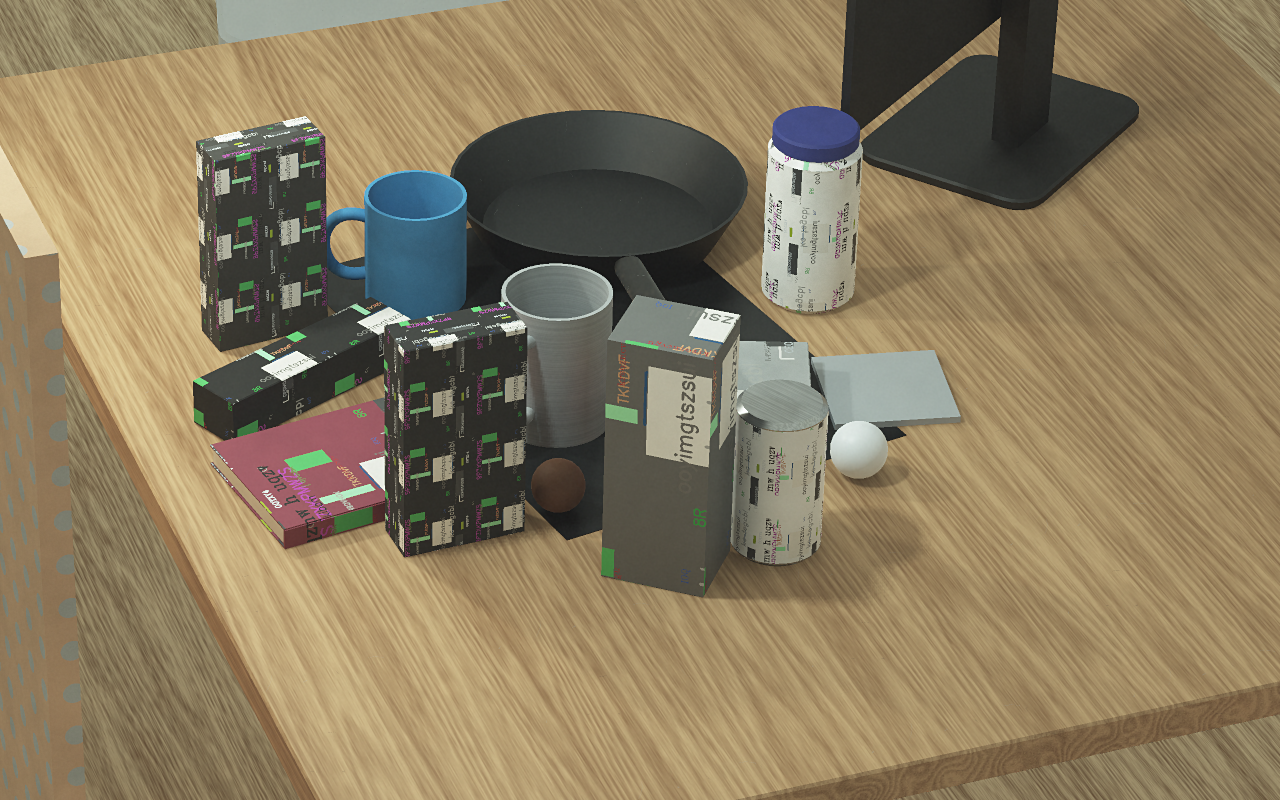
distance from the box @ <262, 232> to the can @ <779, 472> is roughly 0.5 m
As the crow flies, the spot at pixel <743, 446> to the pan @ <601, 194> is 0.5 m.
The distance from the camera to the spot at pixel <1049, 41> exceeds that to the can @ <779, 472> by 0.6 m.
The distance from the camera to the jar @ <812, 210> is 3.4 m.
